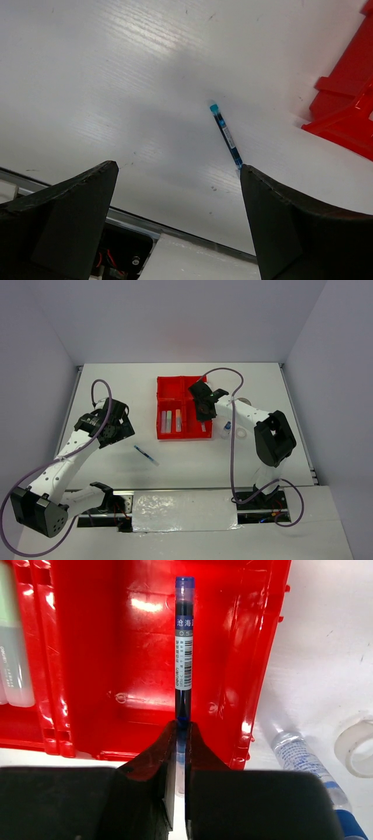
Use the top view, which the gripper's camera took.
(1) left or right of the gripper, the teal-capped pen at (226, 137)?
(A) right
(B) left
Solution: A
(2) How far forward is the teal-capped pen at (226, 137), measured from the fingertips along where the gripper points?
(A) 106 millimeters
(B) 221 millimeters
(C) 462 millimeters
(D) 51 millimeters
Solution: A
